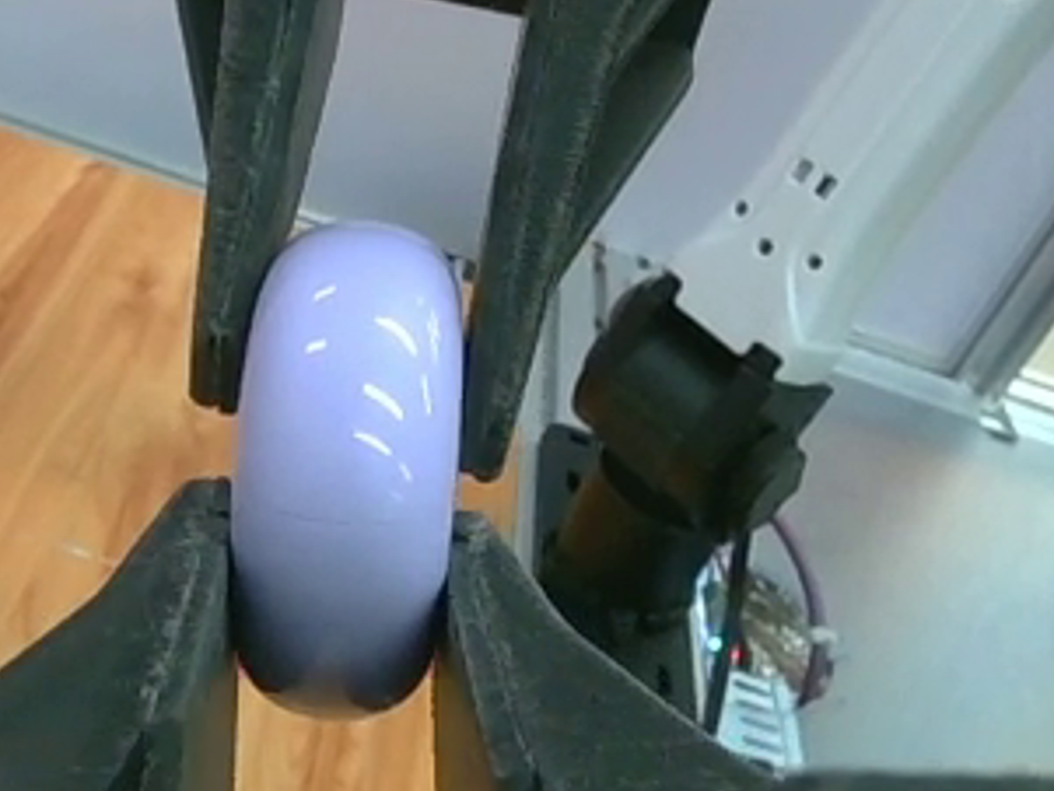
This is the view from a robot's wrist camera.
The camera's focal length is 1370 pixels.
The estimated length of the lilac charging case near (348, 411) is 1.8 inches.
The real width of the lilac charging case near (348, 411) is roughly 0.8 inches.
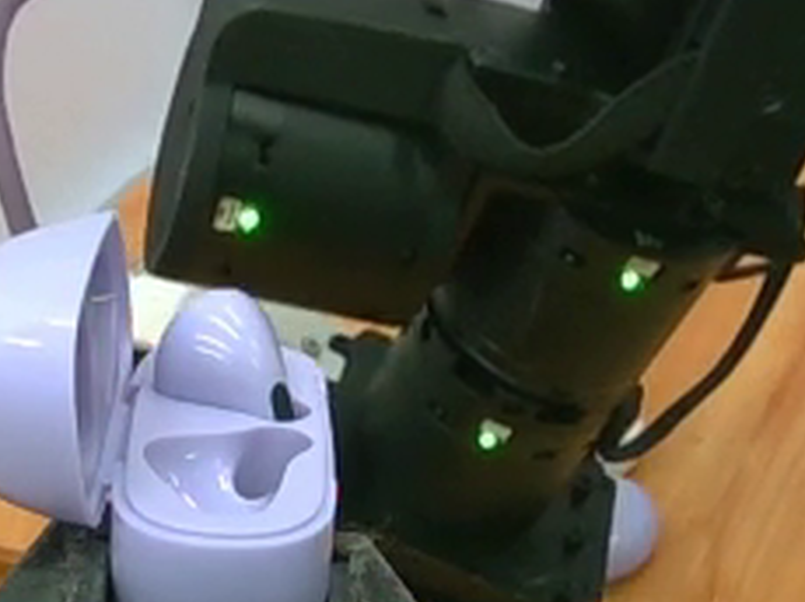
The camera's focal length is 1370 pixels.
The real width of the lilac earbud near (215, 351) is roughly 0.5 inches.
